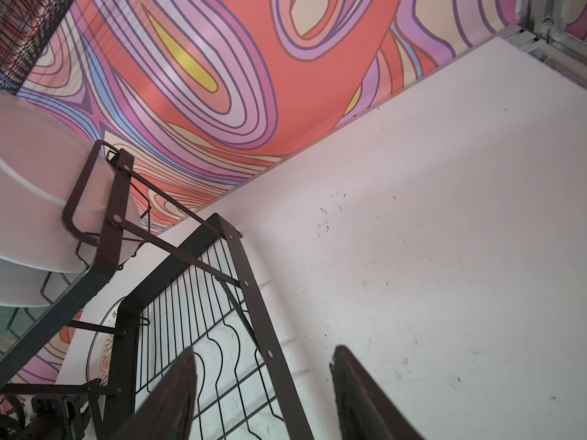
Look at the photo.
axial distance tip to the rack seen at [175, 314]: 27.2 cm
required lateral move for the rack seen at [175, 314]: Left
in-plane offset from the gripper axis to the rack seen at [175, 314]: Left by 15.1 cm; down by 26.1 cm
